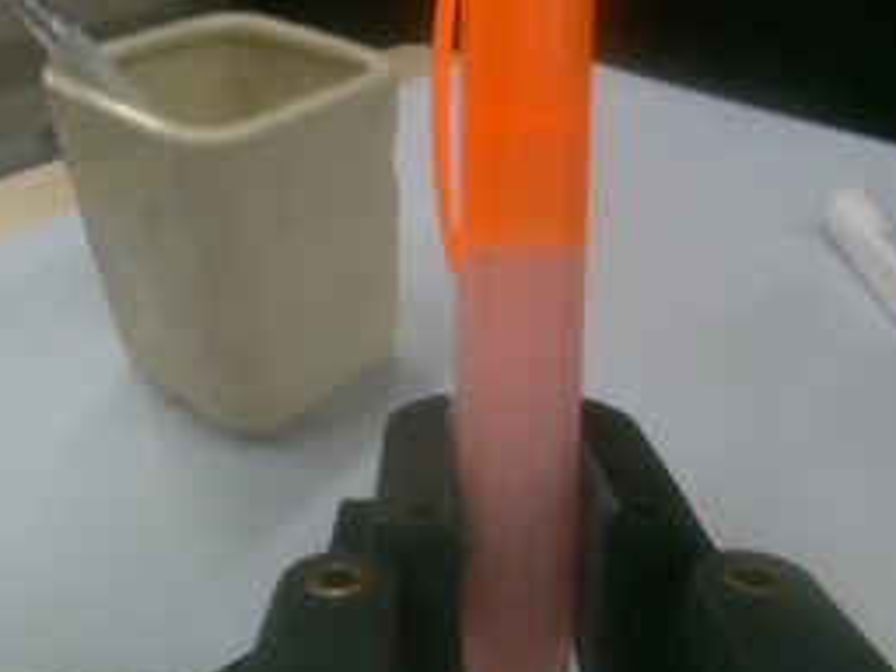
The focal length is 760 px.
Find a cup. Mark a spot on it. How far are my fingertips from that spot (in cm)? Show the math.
Where the fingertips would meet: at (495, 464), depth ≈ 11.4 cm
Cup: at (232, 211), depth ≈ 19.4 cm
Ahead = object depth - fingertip depth = 19.4 - 11.4 = 8.0 cm
Right of the fingertips ≈ -6.0 cm
Down from the fingertips ≈ -5.9 cm
Straight-line distance = sqrt(ahead^2 + right^2 + down^2) = sqrt(8.0^2 + (-6.0)^2 + (-5.9)^2) = 11.6 cm
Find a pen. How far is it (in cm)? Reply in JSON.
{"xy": [519, 344], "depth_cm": 8.3}
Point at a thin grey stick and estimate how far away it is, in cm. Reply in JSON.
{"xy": [75, 50], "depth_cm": 20.3}
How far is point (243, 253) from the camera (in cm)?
20.3
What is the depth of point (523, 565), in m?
0.09
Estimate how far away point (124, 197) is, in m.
0.20
